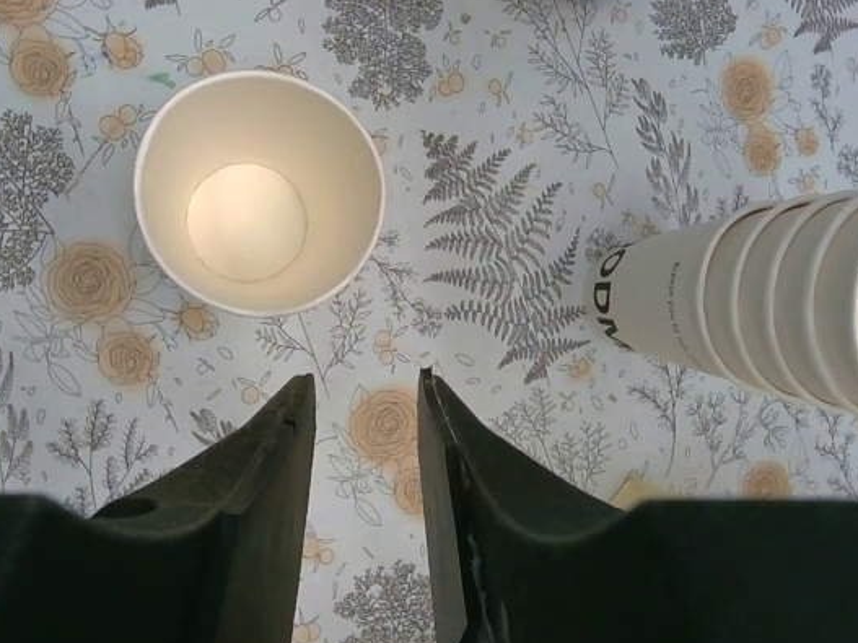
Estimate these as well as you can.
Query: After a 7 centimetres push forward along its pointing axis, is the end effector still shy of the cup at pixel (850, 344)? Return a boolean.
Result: False
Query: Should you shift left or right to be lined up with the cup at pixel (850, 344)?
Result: right
